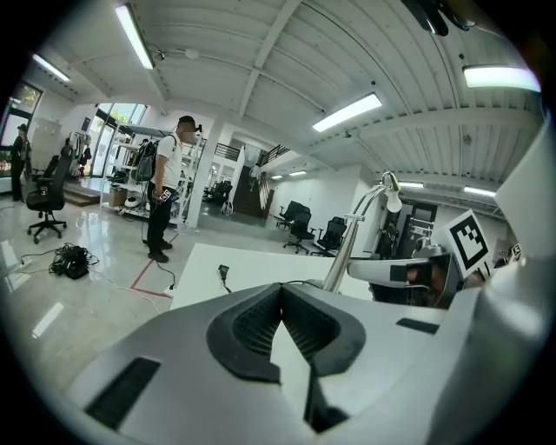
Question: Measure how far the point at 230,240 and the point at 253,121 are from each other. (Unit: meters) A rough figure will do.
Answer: 2.9

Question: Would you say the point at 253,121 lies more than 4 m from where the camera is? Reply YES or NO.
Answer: NO

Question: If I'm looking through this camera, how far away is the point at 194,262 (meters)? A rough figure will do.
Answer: 0.3

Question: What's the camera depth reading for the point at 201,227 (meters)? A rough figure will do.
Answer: 2.9

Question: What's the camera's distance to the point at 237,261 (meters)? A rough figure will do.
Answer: 0.4

